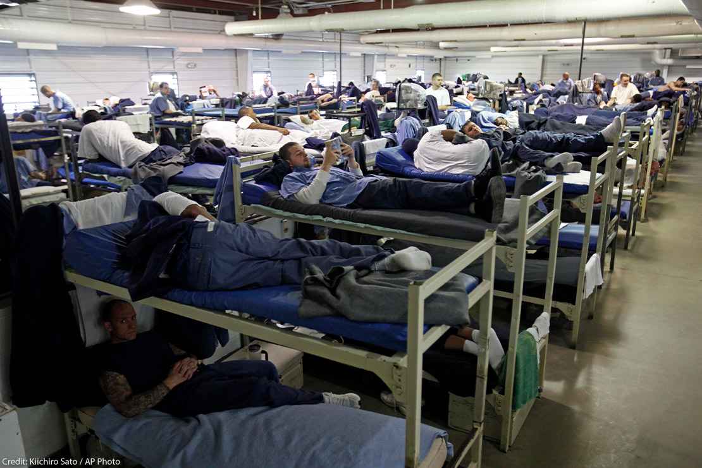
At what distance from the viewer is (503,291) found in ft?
13.9

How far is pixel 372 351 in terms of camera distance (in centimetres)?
220

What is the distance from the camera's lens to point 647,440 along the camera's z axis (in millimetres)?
3141

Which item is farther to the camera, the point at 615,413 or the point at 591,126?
the point at 591,126

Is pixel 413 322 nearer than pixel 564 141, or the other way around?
pixel 413 322

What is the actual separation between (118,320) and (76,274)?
0.34 meters

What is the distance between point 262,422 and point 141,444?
592 mm

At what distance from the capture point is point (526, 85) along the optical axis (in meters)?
18.8

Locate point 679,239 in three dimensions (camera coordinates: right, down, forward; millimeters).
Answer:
(4151, 68, 6773)

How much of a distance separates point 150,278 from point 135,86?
13.3 metres

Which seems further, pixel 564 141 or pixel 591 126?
pixel 591 126

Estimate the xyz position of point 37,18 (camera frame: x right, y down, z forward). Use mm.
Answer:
(-6585, -4539, 11266)

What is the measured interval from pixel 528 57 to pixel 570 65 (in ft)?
6.59

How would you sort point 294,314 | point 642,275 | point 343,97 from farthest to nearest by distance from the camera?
point 343,97
point 642,275
point 294,314

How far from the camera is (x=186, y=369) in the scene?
2895mm

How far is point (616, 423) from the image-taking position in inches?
130

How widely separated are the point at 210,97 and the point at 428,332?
12.5 metres

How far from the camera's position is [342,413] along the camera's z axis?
2539 millimetres

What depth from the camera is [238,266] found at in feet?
8.80

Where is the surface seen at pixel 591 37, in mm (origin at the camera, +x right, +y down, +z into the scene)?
(5460, -4456, 12164)

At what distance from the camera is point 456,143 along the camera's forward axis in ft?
19.6

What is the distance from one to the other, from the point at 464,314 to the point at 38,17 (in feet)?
41.2

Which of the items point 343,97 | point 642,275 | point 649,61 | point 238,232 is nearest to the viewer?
point 238,232
